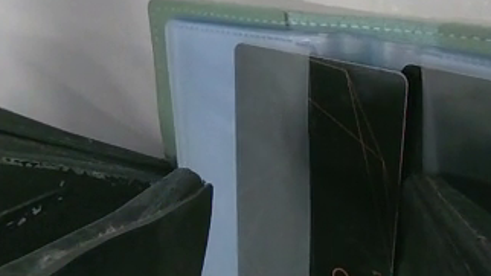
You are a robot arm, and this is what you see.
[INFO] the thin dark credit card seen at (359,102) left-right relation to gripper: right
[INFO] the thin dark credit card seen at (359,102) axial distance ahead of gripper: 1.9 centimeters
